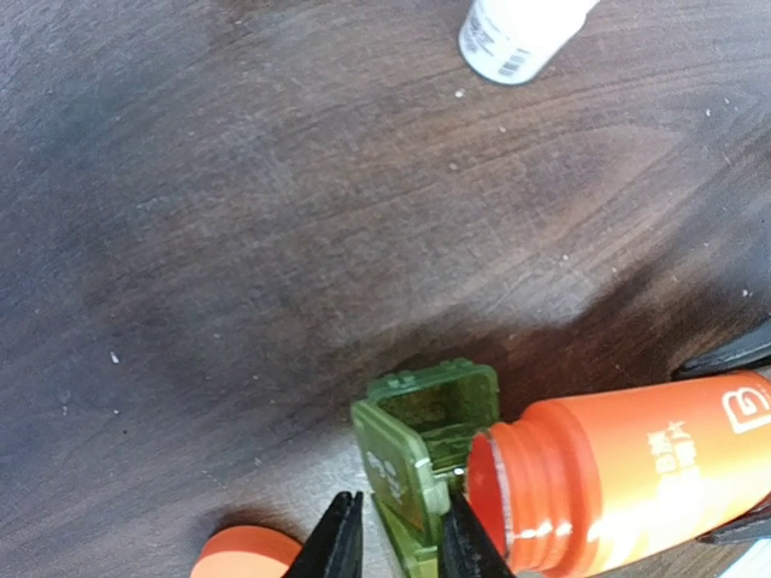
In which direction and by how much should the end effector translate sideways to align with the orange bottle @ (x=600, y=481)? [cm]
4.4 right
